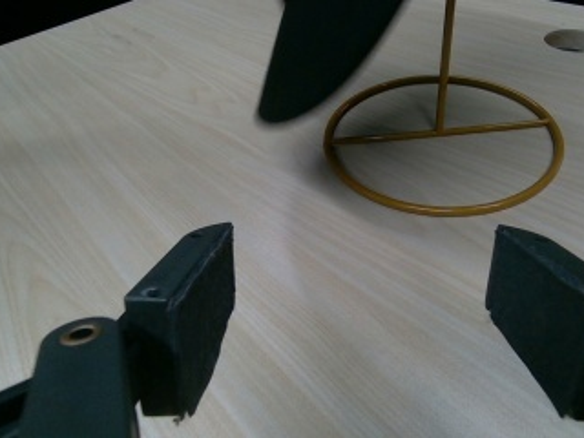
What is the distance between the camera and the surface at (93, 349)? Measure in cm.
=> It's roughly 6.3cm from the lens.
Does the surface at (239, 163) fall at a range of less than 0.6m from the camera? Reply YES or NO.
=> YES.
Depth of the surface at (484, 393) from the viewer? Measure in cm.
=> It's roughly 15.4cm from the lens.
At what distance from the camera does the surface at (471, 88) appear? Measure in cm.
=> Looks like 30.9cm.
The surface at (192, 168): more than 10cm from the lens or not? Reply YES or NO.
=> YES.
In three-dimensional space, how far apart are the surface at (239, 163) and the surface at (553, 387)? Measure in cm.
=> Roughly 24.1cm.
